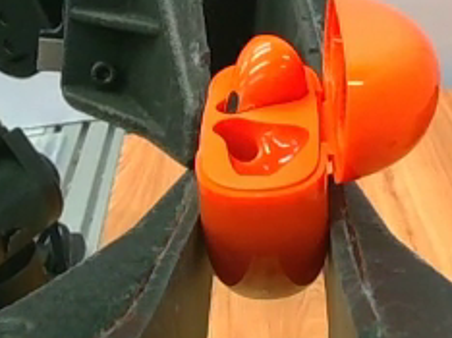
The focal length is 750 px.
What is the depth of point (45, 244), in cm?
57.1
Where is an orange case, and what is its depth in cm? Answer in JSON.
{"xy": [294, 130], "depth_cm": 12.1}
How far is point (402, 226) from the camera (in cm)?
59.6
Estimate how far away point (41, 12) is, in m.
0.307
